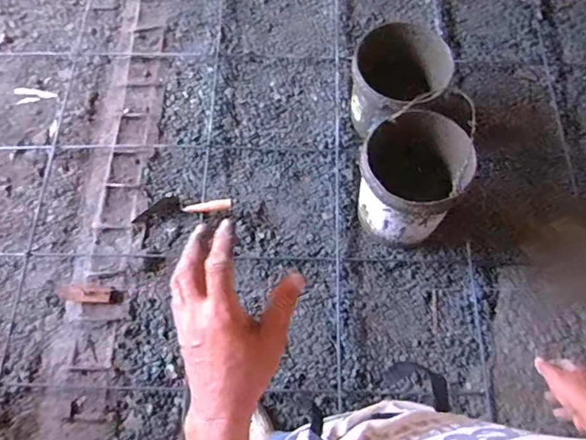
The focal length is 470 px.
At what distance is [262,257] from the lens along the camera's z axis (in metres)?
1.521

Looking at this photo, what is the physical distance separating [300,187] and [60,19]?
4.064ft

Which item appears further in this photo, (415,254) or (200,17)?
(200,17)

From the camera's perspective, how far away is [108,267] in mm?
1507

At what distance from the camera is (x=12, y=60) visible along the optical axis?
72.06 inches

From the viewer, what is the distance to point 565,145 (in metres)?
1.669

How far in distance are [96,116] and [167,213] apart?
50.1cm

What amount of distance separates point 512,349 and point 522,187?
612 millimetres

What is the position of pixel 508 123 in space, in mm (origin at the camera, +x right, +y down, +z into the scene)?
(800, -357, 1716)

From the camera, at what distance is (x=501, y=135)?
1718 millimetres

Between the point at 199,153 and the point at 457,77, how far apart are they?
3.309ft

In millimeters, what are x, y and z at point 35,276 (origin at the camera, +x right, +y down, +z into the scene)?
(-831, 181, 1512)

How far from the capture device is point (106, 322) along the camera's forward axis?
1.442 meters

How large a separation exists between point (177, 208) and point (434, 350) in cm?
94.0

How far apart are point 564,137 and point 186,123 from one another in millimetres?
1372

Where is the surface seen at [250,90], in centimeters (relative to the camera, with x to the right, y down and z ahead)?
(-16.1, -48.8, 175.5)

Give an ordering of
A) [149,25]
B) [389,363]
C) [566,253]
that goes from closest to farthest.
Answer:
[389,363], [566,253], [149,25]

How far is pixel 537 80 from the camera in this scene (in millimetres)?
1757

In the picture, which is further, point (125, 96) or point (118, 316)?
point (125, 96)

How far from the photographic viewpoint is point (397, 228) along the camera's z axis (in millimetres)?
1378

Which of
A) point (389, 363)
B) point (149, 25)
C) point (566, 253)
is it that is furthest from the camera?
point (149, 25)

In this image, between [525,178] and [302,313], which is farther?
[525,178]

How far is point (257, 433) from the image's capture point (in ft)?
4.208
